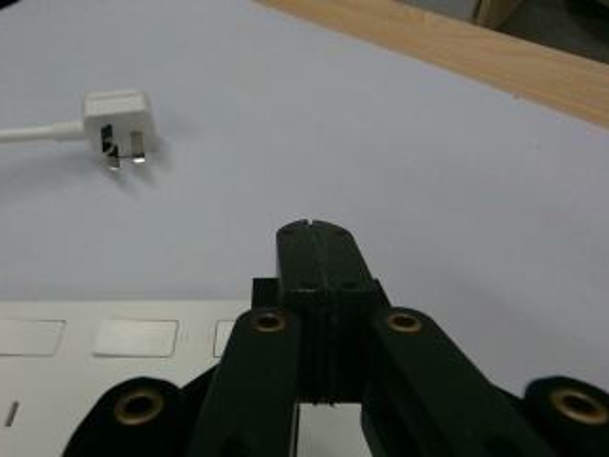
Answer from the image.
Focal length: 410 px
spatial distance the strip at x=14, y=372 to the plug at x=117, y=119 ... 129 millimetres
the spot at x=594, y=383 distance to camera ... 159 millimetres
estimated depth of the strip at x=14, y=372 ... 137 millimetres
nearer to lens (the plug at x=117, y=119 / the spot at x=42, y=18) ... the plug at x=117, y=119
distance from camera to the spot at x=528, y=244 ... 194 millimetres
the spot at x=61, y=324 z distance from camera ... 147 millimetres
